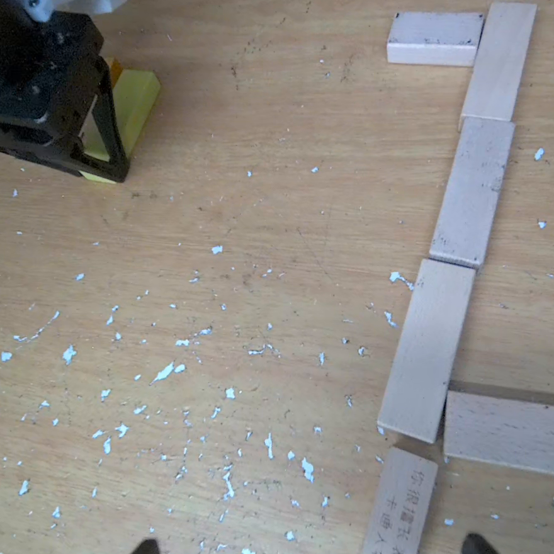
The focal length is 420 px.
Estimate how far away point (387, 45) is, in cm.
29.5
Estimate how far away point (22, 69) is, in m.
0.224
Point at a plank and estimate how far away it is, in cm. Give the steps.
Location: (408, 473)
Opposite edges: (365, 538), (416, 551)
Span in pixels = sqrt((416 - 365)^2 + (551 - 538)^2) = 53 px
Actual span: about 2.4 cm
Distance = focal length * actual span / span in pixels = 420 * 2.4 / 53 = 19.0 cm
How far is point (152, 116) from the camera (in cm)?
33.5
